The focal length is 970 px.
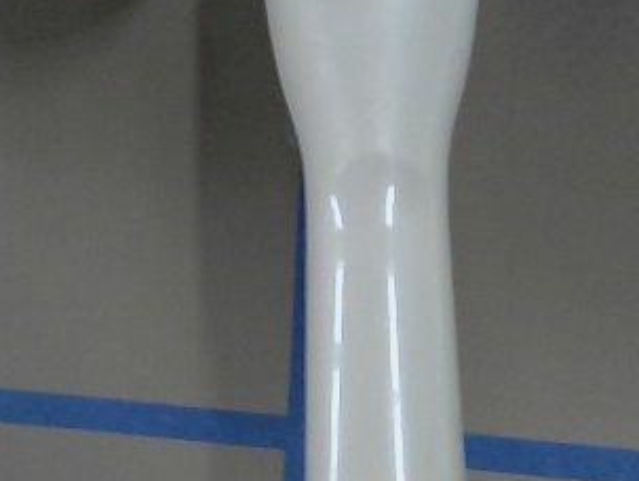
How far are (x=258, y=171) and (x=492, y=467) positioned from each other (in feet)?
0.33

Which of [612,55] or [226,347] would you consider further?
[226,347]

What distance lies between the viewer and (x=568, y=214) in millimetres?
251

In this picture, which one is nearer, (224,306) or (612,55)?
(612,55)

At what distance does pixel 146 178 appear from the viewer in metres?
0.27

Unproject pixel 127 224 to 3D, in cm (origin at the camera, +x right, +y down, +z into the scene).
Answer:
(-5.3, -0.4, 26.8)

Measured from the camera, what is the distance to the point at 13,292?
276mm

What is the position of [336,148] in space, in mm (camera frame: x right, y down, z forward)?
(3, -14, 155)

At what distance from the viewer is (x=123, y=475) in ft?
0.91

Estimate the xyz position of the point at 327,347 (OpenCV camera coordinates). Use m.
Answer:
(0.001, 0.016, 0.149)

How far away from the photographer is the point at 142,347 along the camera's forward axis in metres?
0.27

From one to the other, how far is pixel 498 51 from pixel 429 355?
124 mm

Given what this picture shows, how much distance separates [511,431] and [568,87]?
0.298 feet

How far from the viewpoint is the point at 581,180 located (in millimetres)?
250

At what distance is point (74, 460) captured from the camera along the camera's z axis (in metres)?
0.28

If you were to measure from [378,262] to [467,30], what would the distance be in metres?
0.04

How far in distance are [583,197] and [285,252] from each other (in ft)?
0.26

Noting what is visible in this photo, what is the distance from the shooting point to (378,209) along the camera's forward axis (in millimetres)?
152

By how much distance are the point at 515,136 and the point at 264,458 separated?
111 mm

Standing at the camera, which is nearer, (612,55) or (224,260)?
(612,55)

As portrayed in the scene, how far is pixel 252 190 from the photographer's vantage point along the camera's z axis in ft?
0.86
